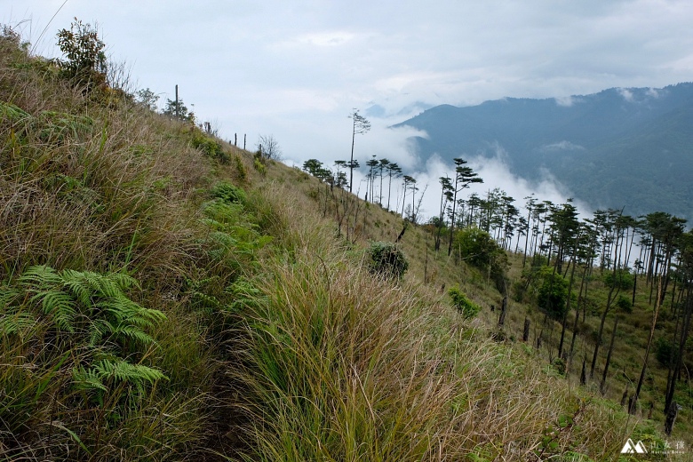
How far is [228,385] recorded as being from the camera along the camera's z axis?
2.71 metres

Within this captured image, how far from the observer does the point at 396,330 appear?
2.84 meters

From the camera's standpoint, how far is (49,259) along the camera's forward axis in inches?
88.9

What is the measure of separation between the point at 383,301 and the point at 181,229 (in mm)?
1988

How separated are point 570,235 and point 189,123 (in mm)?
49663

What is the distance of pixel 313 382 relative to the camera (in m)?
2.33

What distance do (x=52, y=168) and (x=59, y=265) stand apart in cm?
111

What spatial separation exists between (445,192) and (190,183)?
62.0 metres

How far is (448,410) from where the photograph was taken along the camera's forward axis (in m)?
2.19

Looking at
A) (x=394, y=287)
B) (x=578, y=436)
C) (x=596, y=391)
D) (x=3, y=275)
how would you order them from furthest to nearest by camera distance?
(x=596, y=391), (x=394, y=287), (x=578, y=436), (x=3, y=275)

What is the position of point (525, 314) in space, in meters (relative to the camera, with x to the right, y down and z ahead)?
(16.55, 7.68, 34.81)

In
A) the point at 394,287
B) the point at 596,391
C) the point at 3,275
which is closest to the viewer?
the point at 3,275

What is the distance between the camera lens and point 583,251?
154 feet

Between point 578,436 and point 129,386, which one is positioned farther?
point 578,436

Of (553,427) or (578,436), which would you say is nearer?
(553,427)

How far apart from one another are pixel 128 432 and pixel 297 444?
0.83 meters

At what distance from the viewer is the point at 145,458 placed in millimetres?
1829

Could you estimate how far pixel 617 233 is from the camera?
225ft

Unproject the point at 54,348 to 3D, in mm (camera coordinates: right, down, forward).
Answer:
(-1493, 602, 1927)

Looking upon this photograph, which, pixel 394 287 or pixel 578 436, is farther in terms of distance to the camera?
pixel 394 287

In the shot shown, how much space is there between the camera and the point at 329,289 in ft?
9.61

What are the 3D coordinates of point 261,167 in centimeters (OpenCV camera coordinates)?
(-345, -258, 1532)

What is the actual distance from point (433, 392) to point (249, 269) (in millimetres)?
2233
